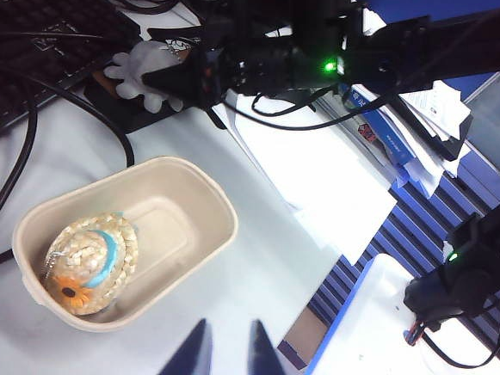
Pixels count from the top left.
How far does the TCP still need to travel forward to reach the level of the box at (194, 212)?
About 27.0 centimeters.
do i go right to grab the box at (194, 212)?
Nope
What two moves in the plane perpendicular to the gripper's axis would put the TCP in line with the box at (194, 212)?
Left by 7.2 centimeters, down by 15.7 centimeters.
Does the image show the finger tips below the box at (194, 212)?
Yep.
